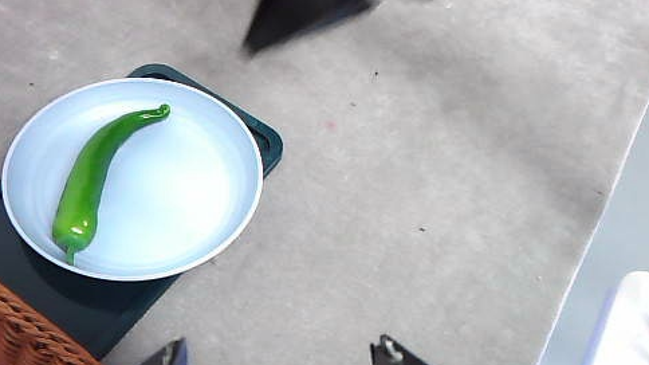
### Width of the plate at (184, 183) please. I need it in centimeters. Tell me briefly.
20.1 centimetres

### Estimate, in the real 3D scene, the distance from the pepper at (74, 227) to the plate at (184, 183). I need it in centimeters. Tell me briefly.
approx 10.0 centimetres

